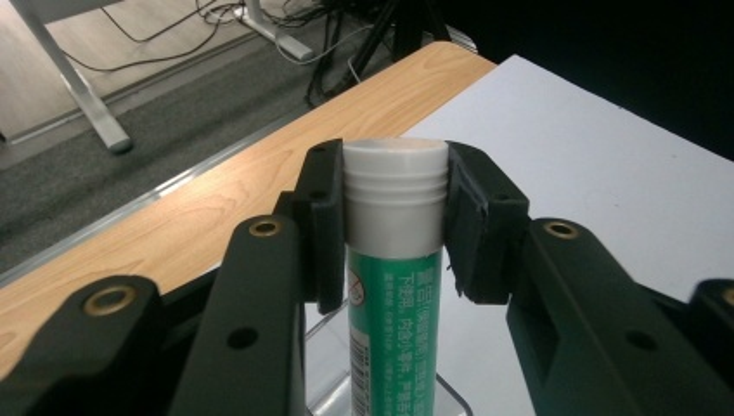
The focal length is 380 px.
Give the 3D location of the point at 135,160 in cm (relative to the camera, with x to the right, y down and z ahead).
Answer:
(-75.4, -15.6, 121.7)

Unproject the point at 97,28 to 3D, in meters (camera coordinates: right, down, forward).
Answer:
(-1.212, -0.808, 1.676)

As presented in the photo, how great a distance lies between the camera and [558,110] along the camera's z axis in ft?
1.207

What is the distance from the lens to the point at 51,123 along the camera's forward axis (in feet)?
4.263

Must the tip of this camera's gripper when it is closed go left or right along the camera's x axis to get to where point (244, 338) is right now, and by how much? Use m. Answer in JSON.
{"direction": "left", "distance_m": 0.022}

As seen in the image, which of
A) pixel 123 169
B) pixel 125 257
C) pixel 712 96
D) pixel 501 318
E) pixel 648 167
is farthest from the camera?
pixel 123 169

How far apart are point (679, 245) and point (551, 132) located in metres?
0.136

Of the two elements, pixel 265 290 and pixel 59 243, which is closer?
pixel 265 290

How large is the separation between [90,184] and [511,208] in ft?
4.569

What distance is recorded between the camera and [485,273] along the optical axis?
81 mm

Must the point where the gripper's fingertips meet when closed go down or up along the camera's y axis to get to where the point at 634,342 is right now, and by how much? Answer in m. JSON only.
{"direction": "down", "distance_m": 0.024}

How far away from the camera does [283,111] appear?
4.589 ft

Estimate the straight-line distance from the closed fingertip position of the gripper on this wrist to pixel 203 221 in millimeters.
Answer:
242

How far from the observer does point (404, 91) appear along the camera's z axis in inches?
16.40

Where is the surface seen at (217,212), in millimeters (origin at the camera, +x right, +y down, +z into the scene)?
(-124, 3, 311)

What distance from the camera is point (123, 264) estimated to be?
0.920 ft

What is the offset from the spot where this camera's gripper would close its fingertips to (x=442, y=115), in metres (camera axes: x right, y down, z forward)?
(0.067, -0.085, 0.253)

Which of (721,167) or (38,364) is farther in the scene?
(721,167)

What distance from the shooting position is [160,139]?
127.8 centimetres

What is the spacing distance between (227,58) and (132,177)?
692 mm

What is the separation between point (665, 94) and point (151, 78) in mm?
1630

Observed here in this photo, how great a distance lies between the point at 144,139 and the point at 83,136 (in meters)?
0.208

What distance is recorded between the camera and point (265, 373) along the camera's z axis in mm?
48

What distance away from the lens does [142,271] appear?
277 millimetres

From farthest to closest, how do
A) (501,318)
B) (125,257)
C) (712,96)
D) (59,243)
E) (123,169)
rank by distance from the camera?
(123,169) > (59,243) > (712,96) > (125,257) > (501,318)

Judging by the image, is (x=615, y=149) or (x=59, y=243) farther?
(x=59, y=243)

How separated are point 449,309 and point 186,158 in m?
1.203
